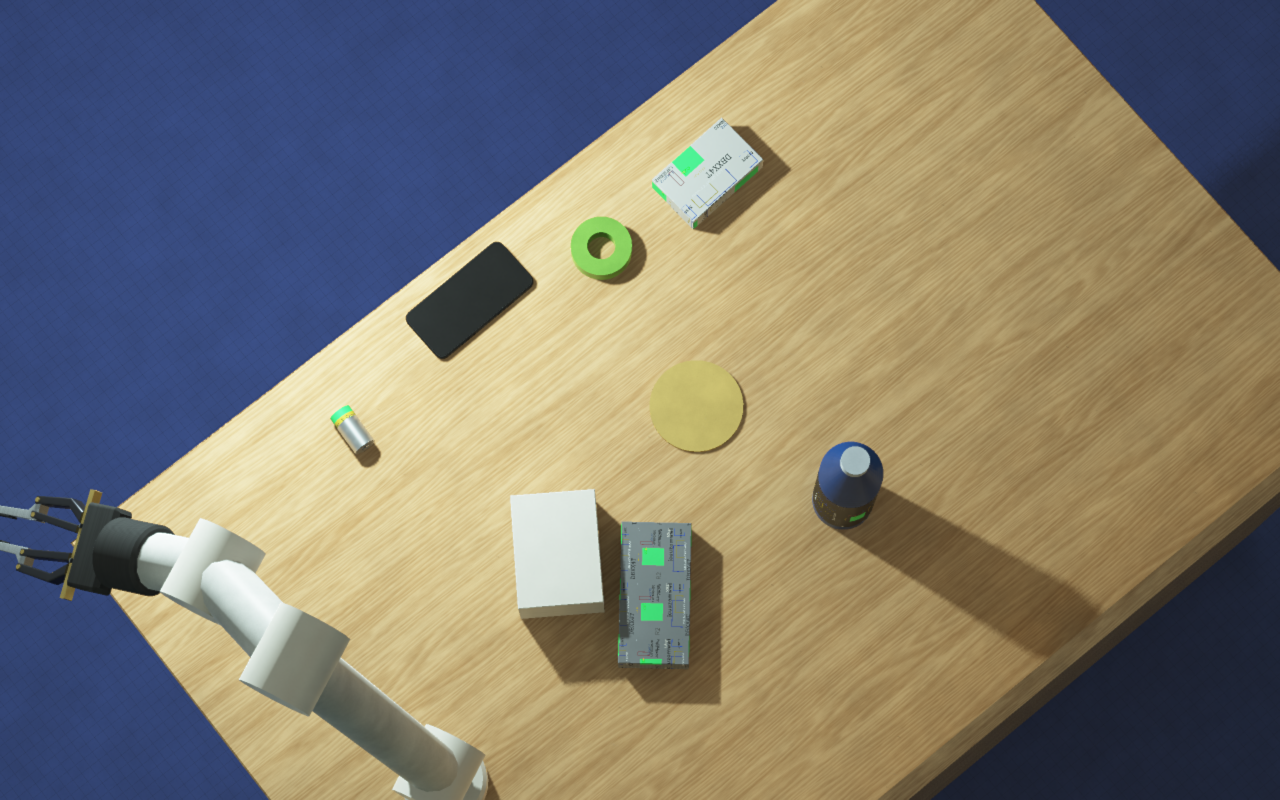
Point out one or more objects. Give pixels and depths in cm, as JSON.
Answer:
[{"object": "bottle", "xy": [847, 485], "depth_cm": 291.3}]

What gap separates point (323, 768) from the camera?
9.871 ft

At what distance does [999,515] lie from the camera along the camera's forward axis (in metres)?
3.07

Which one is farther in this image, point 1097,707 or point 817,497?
point 1097,707

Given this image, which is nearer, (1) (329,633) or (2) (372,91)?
(1) (329,633)

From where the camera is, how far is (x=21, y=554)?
2685 mm

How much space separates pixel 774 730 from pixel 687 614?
15.8cm

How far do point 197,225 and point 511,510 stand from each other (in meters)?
1.17

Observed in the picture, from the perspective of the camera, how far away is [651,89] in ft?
13.28

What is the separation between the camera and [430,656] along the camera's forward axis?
303.7 centimetres

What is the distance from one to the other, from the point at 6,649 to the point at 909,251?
1472 mm

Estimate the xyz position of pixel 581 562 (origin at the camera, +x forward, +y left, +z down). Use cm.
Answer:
(299.4, 6.3, 17.5)

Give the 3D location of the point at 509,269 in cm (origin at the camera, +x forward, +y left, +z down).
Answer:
(313.4, 14.7, -14.7)

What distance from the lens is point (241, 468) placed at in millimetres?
3089

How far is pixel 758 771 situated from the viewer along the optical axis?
118.34 inches

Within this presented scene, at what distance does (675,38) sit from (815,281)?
101.9 centimetres

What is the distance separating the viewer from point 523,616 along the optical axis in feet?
9.95

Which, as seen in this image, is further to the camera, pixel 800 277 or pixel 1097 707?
pixel 1097 707
